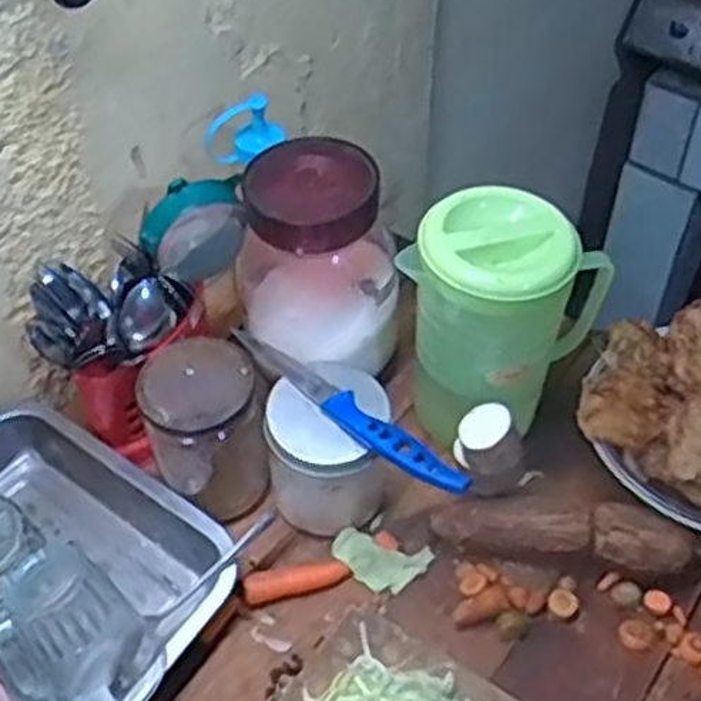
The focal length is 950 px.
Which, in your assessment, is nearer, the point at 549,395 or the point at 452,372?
the point at 452,372

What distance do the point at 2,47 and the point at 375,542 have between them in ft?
1.437

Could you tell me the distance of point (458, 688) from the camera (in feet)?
2.134

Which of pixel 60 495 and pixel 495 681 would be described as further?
pixel 60 495

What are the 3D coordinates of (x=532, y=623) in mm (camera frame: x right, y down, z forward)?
(127, 190, 696)

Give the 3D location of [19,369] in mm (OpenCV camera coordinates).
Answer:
(-275, 16, 787)

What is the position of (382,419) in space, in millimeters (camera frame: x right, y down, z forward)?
(22, 47, 673)

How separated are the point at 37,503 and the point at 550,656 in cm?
40.0

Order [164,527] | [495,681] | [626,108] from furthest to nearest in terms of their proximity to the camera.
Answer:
1. [626,108]
2. [164,527]
3. [495,681]

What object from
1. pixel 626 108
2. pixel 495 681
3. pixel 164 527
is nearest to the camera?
pixel 495 681

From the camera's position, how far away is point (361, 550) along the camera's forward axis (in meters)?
0.720

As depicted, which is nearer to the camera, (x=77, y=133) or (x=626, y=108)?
(x=77, y=133)

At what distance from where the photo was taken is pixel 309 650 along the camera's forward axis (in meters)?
0.680

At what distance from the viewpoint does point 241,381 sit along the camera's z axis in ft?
2.208

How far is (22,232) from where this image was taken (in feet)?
2.332

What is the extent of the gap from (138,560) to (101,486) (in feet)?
0.224

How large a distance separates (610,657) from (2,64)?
1.886 ft

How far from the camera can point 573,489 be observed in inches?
29.46

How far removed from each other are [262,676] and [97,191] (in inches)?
15.08

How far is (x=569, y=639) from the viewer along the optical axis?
2.254ft

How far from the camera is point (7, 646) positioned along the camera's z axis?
1.978ft

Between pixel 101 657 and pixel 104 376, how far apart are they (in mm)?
190

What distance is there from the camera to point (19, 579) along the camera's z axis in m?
0.587
